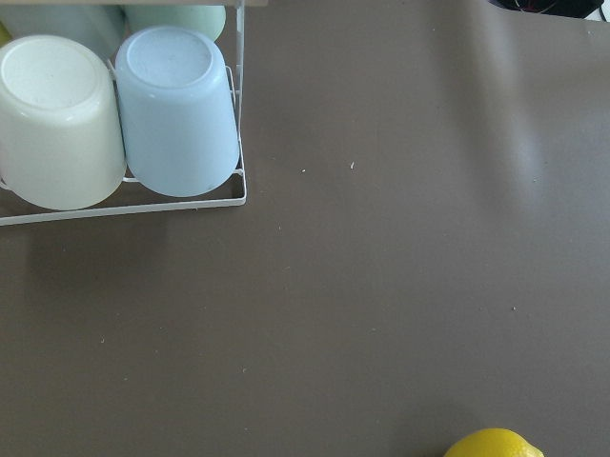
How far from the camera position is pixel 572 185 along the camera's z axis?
1.502 ft

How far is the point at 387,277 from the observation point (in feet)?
1.297

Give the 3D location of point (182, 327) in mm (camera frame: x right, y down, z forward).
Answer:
(-98, 77, 353)

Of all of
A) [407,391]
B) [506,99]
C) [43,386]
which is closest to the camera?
[43,386]

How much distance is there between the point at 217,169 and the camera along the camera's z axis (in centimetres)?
28.6

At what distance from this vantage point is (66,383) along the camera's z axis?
32.8cm

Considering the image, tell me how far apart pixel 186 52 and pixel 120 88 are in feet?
0.130

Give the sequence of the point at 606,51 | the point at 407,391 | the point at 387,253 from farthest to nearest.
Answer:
the point at 606,51, the point at 387,253, the point at 407,391

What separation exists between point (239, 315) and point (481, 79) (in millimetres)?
352

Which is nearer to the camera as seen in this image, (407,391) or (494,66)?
(407,391)

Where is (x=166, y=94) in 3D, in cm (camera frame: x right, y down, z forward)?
(-7.2, -7.1, 23.0)

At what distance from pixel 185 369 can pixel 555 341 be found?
32.9cm

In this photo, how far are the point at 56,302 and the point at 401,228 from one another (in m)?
0.295

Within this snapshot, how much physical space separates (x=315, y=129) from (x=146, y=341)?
0.782ft

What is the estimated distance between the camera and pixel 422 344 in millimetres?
385

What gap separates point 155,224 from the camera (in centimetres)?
37.1

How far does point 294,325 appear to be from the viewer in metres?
0.369

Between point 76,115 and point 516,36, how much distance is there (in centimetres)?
47.5

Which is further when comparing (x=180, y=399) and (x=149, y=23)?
(x=180, y=399)

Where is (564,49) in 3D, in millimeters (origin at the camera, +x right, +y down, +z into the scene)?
(297, -208, 506)

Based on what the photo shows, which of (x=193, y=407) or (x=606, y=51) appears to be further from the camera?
(x=606, y=51)

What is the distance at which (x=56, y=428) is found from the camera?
1.047 feet

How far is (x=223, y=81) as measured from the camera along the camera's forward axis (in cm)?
24.6
